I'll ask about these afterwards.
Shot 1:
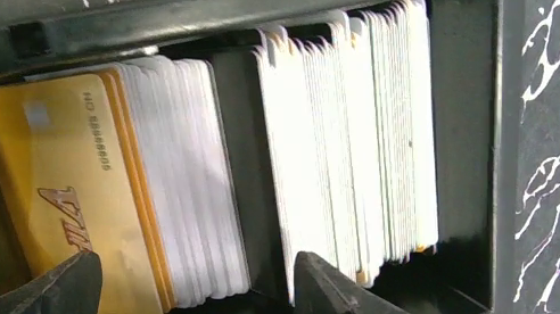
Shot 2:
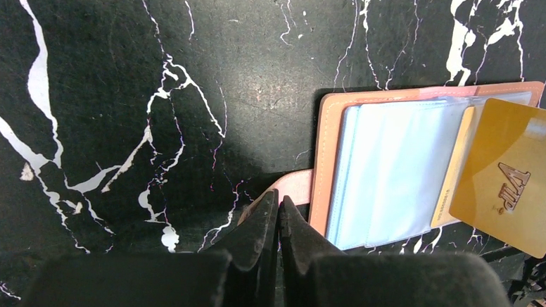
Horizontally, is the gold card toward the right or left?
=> Right
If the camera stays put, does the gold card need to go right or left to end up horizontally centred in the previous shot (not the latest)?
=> Right
